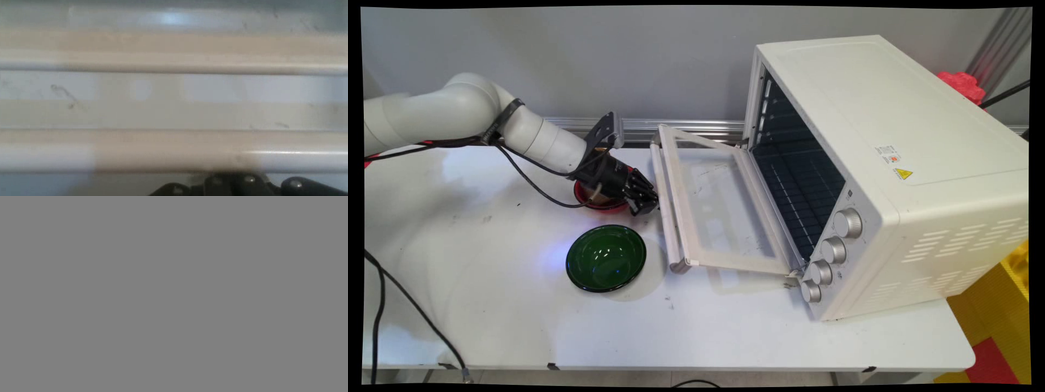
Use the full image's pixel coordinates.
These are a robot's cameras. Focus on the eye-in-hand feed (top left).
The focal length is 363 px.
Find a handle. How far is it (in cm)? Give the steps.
Position in the image: (155, 148)
Edge pixels: (155, 131), (155, 171)
Size in pixels = 171 - 131 = 40 px
True size ≈ 1.8 cm
Depth = focal length × true size / size in pixels = 363 × 1.8 / 40 = 16.3 cm
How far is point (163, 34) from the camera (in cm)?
15.7
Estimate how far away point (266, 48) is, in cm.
15.3
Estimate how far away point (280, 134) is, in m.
0.169
